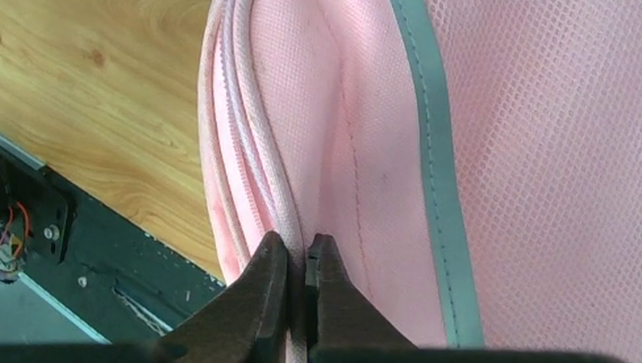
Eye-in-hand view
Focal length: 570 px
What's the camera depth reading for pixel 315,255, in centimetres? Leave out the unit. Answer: 12.4
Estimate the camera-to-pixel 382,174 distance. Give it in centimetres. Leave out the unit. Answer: 17.0
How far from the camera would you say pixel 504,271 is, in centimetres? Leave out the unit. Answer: 18.2
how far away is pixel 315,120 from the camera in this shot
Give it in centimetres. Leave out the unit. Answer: 15.5
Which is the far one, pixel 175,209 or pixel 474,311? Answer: pixel 175,209
